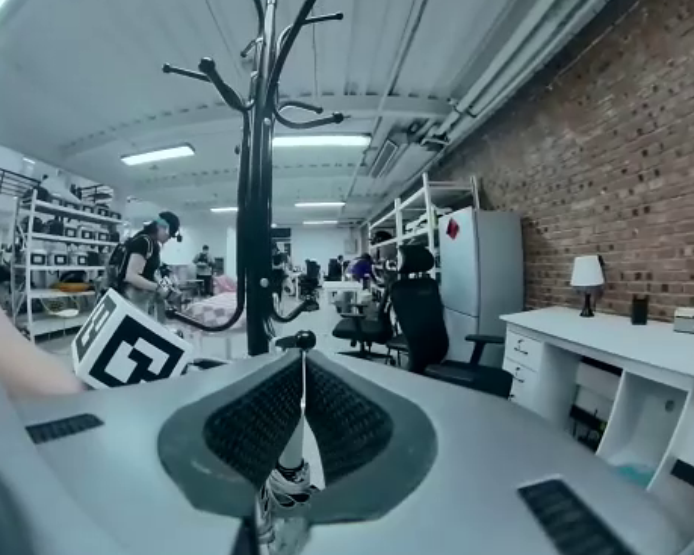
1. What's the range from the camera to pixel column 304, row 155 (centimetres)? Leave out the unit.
329.8
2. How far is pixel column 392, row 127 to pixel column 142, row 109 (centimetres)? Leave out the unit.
319.1
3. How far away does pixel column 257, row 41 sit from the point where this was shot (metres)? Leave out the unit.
0.267
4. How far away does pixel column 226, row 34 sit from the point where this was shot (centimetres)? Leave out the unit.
98.5
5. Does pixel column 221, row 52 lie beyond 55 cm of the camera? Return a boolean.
true
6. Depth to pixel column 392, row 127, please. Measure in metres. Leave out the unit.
2.669
